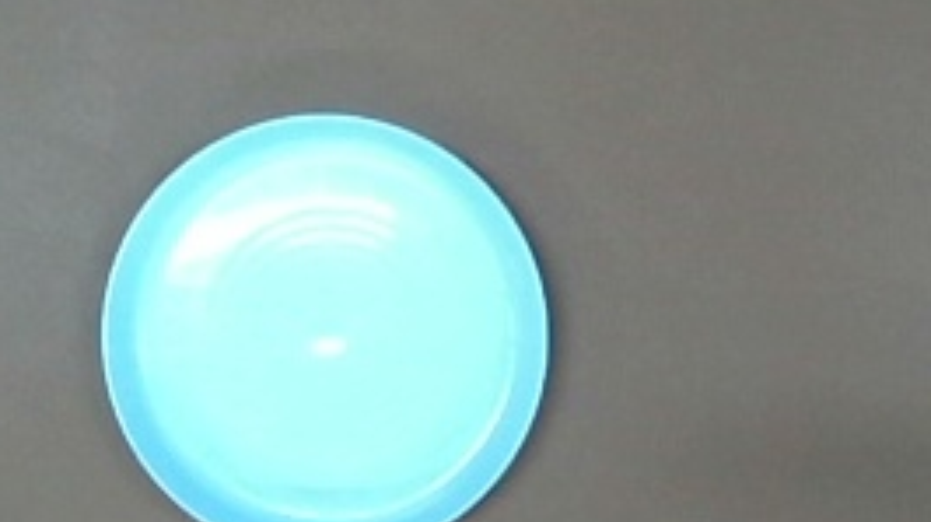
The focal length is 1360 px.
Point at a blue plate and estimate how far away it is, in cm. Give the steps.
Pixel: (327, 313)
Opposite edges: (103, 338), (547, 338)
Size in the image = 547 - 103 = 444 px
True size ~ 18.7 cm
Distance from the camera = focal length * true size / size in the image = 1360 * 18.7 / 444 = 57.3 cm
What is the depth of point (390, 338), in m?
0.58
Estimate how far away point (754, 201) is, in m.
0.58
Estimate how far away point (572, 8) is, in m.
0.58
